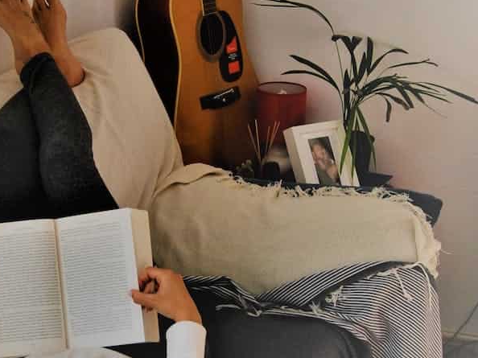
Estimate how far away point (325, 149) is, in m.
2.412
